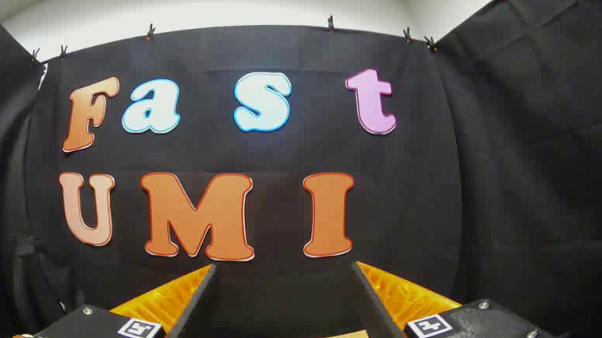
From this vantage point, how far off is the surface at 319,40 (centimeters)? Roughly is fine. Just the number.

90

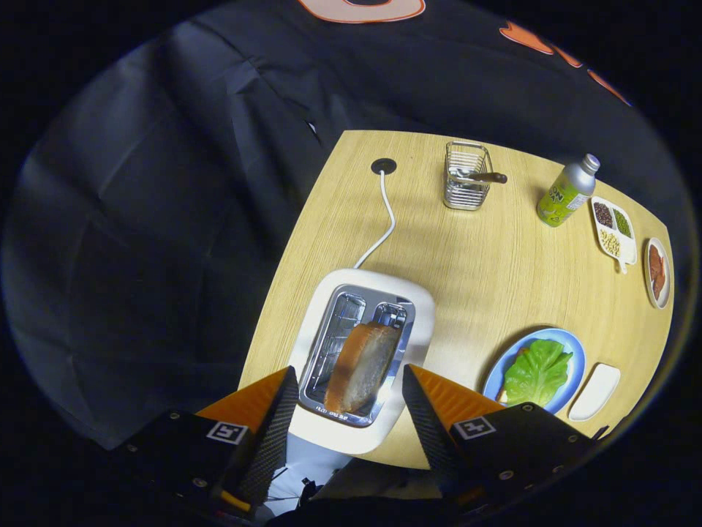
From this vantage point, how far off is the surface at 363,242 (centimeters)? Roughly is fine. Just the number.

44

